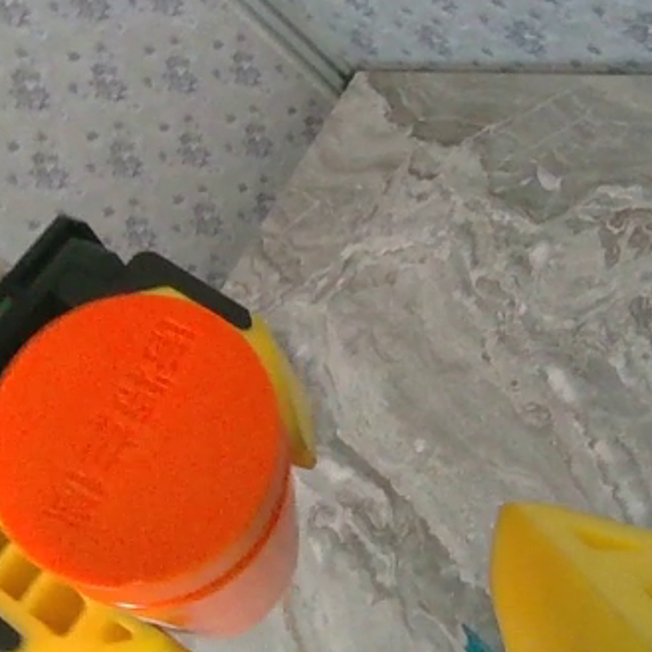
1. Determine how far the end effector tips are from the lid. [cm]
3.3
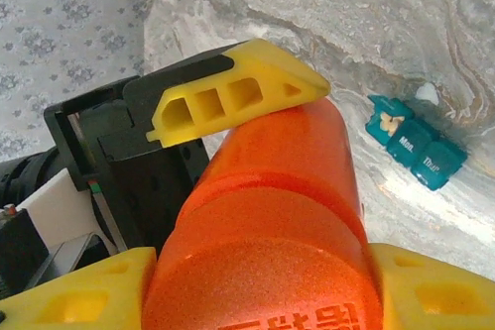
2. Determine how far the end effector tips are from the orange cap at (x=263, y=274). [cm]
2.2
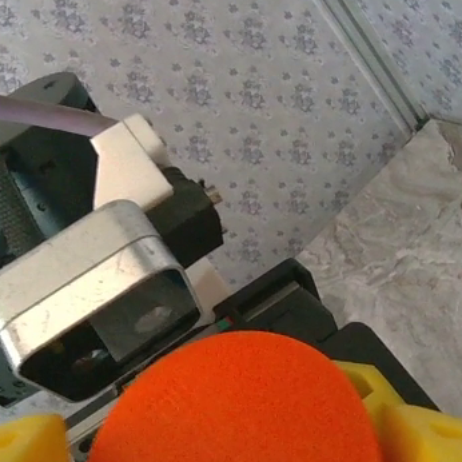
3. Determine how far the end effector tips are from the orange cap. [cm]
1.1
